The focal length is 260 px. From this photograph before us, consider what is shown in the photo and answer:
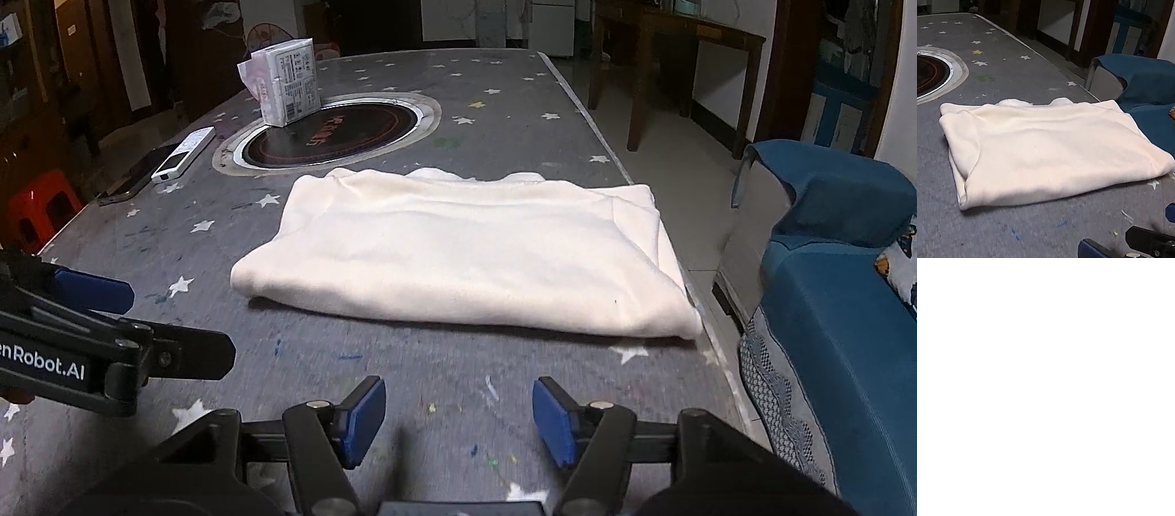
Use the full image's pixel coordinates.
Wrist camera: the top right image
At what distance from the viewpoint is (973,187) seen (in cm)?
19.7

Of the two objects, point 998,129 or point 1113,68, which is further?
point 1113,68

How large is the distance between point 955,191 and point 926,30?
636mm

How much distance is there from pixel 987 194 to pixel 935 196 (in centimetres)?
5.8

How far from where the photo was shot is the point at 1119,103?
121.8cm

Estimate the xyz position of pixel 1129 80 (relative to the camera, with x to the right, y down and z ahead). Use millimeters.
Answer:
(391, -234, 1144)

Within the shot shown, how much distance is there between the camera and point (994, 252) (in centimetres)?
18.7

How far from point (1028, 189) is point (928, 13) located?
4628 mm

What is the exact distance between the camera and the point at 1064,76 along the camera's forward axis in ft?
1.713

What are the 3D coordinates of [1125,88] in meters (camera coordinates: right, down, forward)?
(0.374, -0.197, 1.157)

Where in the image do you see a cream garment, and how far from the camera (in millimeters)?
[1050, 150], 268 millimeters

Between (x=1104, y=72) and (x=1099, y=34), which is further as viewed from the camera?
(x=1099, y=34)

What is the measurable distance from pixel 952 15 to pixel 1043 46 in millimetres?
2177

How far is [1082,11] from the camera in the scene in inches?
94.23

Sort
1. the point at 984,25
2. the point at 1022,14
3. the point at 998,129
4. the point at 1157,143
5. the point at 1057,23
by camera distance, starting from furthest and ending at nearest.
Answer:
the point at 1022,14, the point at 1057,23, the point at 1157,143, the point at 984,25, the point at 998,129

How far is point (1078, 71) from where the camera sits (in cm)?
250.9

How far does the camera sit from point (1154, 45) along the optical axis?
6.049 ft

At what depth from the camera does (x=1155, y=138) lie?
3.542 feet
